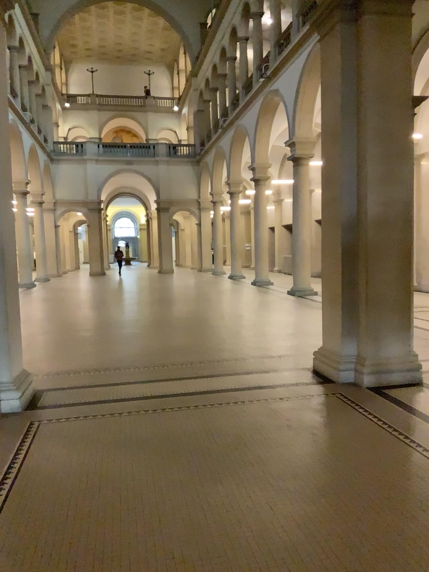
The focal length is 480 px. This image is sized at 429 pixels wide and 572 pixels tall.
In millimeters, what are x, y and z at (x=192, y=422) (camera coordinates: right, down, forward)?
(-189, 1258, 4195)

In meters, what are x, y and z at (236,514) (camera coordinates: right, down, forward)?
(0.13, 1.35, 2.74)

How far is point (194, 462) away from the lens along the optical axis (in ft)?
11.2

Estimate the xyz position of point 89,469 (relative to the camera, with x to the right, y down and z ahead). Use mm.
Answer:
(-872, 1330, 3336)

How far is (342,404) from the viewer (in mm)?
4523

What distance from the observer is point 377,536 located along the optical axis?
2.49 m

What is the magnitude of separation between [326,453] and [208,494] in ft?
3.31

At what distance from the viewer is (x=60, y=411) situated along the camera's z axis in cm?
446

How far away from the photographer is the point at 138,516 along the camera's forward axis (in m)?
2.74

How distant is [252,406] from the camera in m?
4.55

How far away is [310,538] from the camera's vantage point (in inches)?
98.0

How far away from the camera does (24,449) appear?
365 cm

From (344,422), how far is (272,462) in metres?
1.00

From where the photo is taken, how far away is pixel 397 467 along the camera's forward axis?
128 inches
